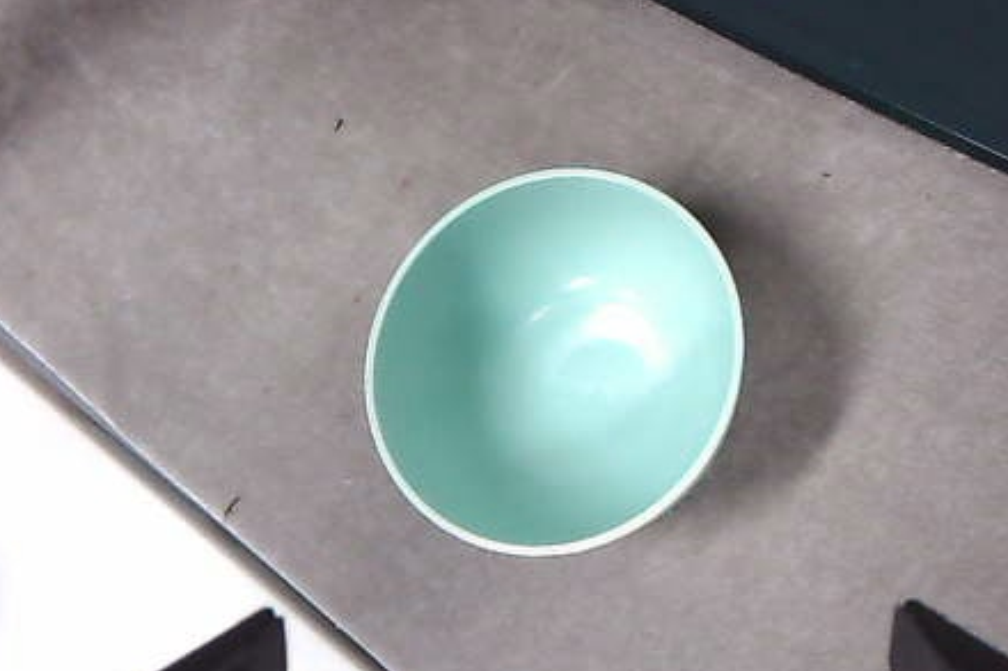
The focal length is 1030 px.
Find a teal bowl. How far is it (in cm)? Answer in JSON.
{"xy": [555, 360], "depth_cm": 36.7}
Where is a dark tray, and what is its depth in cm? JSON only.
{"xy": [983, 8], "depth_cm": 34.7}
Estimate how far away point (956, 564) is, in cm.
31.3
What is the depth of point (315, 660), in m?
0.37
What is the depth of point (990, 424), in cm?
31.9
